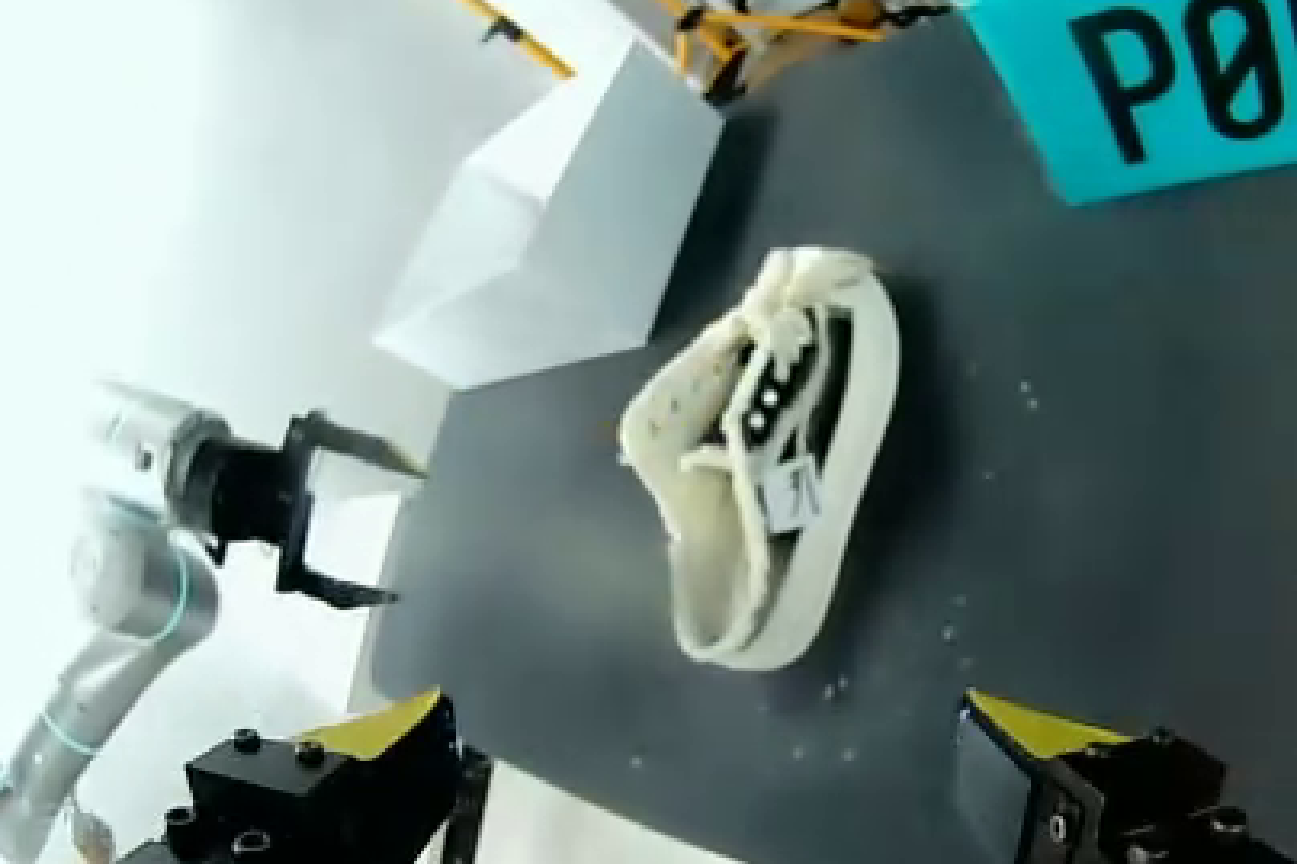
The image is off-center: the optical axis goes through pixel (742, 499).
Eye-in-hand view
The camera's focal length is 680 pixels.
**position of the shoe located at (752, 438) wrt camera, x right, y down, z forward, units centimetres?**
(2.1, -1.6, 33.3)

